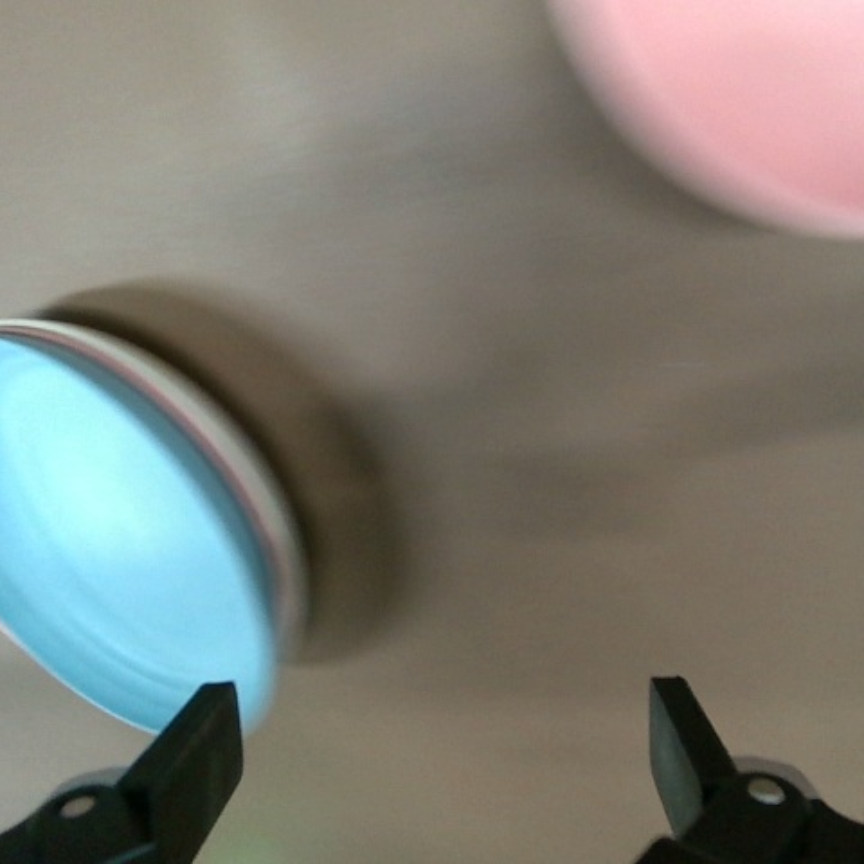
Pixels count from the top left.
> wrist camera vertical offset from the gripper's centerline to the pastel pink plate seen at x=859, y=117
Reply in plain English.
Move 5.2 inches up.
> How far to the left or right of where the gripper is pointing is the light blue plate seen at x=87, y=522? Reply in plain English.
I'd say 6.6 inches to the left.
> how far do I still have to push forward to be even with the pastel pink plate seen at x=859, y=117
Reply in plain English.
Roughly 0.4 inches.
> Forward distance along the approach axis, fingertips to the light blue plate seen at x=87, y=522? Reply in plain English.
Estimated 5.7 inches.
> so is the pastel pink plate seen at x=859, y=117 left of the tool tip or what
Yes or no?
no
